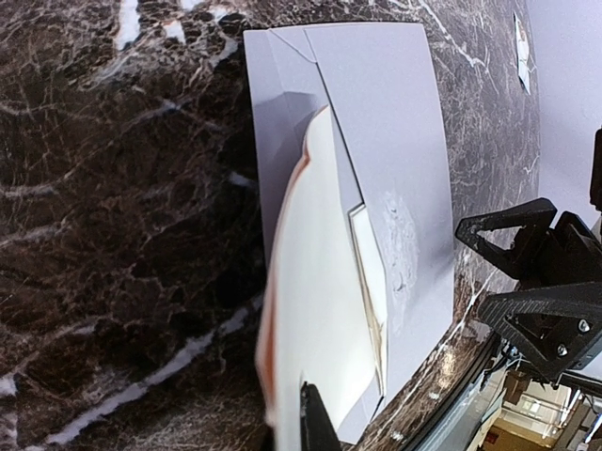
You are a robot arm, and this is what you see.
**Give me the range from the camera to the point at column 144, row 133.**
The camera is 7.5 cm from the point at column 144, row 133.

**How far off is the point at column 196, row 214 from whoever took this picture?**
8.8 cm.

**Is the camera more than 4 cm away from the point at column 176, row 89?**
yep

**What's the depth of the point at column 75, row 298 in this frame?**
Looks like 6.9 cm.

